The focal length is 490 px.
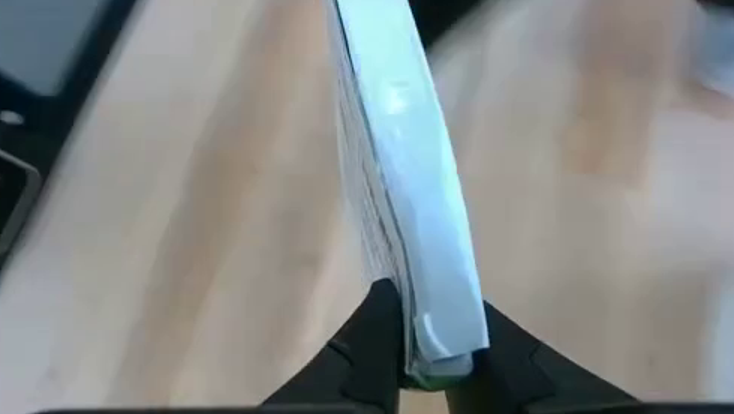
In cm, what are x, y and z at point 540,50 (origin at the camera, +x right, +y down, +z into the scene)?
(8.8, -8.0, 24.9)

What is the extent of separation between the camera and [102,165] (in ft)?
0.748

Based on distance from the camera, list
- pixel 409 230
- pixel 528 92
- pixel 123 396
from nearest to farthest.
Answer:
pixel 409 230 → pixel 123 396 → pixel 528 92

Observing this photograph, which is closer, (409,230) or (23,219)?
(409,230)

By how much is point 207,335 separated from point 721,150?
0.253 m

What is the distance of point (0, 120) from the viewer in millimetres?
215

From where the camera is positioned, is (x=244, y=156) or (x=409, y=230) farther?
(x=244, y=156)

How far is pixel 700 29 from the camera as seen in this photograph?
250mm

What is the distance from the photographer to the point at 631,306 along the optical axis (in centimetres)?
20.6

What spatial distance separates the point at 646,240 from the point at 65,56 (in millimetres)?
292

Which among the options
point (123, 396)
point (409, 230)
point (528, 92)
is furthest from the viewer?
point (528, 92)

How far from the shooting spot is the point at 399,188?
0.082 m

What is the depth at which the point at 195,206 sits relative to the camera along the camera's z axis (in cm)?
22.3

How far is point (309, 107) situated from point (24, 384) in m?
0.169

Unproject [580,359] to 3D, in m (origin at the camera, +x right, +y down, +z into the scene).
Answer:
(0.090, 0.064, 0.200)

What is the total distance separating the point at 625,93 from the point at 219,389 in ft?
0.767

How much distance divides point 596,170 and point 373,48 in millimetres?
176

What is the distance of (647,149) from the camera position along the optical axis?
0.230 metres

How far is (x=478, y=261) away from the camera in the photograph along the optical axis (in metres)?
0.214

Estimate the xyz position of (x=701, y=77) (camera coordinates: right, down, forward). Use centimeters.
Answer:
(16.9, -6.5, 24.2)

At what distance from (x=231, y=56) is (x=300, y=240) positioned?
0.102 m

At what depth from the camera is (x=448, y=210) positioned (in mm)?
80

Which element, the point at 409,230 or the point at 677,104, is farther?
the point at 677,104
